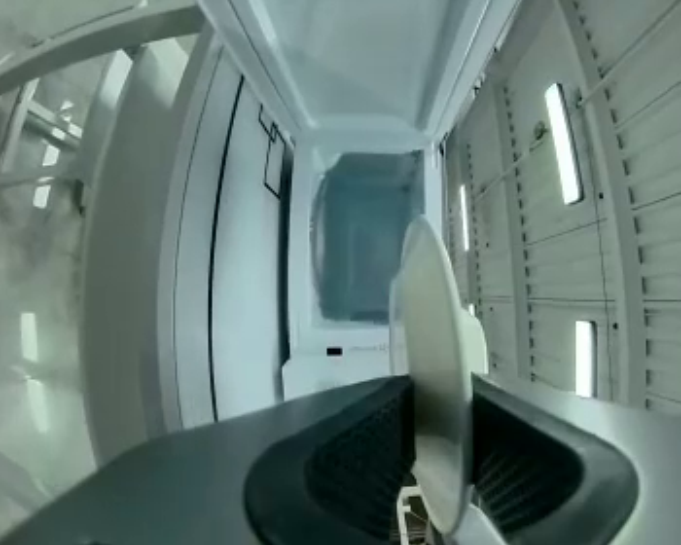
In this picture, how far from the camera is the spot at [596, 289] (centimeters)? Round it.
193
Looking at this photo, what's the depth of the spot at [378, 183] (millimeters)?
493
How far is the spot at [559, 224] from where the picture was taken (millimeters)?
2436
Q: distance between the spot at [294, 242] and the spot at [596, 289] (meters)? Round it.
2.70
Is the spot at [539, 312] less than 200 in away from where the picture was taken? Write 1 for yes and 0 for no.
1
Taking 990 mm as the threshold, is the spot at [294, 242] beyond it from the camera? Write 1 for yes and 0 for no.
0
